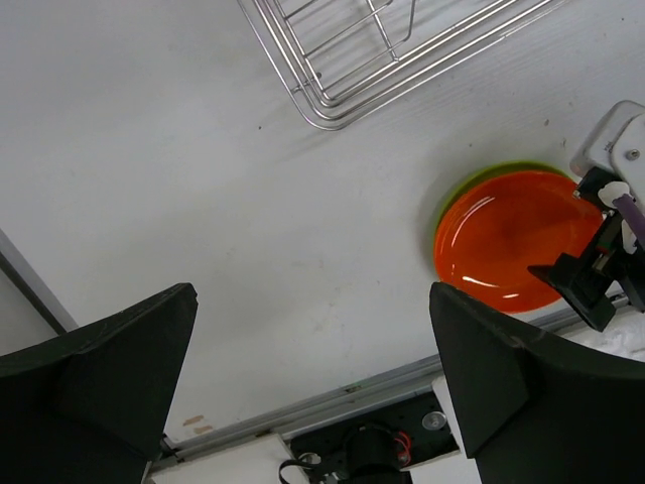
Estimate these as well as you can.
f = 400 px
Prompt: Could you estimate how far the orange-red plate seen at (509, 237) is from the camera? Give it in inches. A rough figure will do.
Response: Around 15 in.

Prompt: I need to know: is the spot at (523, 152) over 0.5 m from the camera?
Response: No.

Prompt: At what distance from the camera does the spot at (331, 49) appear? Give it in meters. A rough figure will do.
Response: Around 0.34 m.

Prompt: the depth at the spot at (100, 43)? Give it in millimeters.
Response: Around 333 mm.

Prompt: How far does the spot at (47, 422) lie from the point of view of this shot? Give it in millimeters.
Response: Around 70 mm.

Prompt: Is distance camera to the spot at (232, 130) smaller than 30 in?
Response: Yes.

